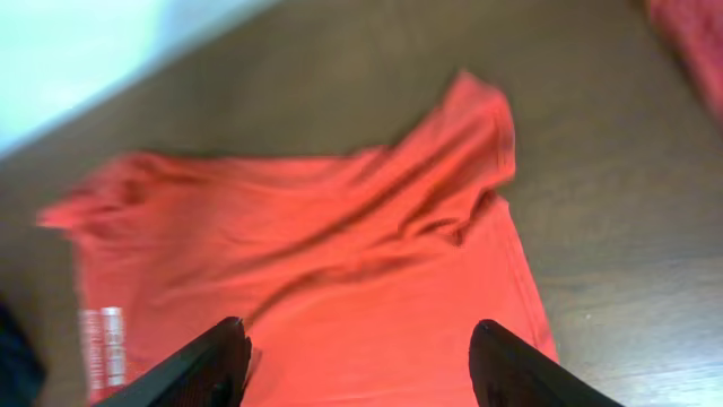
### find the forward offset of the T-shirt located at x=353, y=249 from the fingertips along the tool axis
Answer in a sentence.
The along-axis distance from the fingertips to the T-shirt located at x=353, y=249 works out to 26.7 cm.

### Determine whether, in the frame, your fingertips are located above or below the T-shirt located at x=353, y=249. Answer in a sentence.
In the frame, the fingertips are below the T-shirt located at x=353, y=249.

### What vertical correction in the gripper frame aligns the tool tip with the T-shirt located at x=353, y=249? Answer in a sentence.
The up/down move of the end effector in its own frame that lines it up with the T-shirt located at x=353, y=249 is 13.9 cm down.

